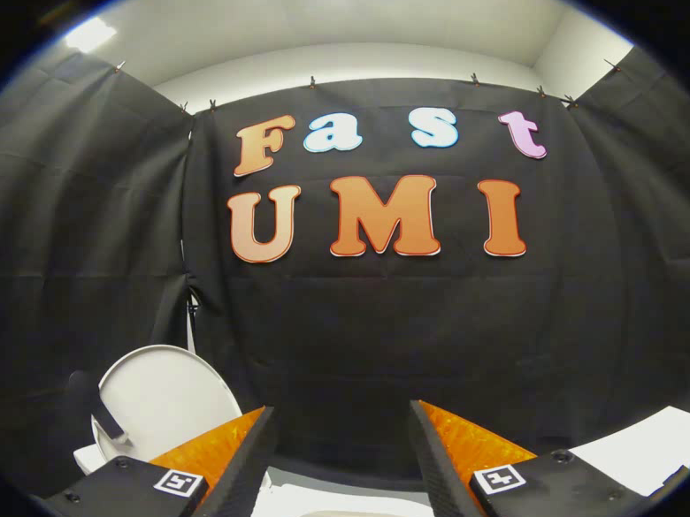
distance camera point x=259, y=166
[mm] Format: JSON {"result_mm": 1199}
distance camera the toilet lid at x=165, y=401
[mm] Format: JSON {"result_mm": 352}
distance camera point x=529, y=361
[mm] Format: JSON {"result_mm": 841}
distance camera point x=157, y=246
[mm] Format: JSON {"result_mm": 1105}
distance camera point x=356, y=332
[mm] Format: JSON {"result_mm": 993}
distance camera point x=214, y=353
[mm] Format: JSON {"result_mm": 1217}
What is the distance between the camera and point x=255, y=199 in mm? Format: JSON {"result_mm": 1175}
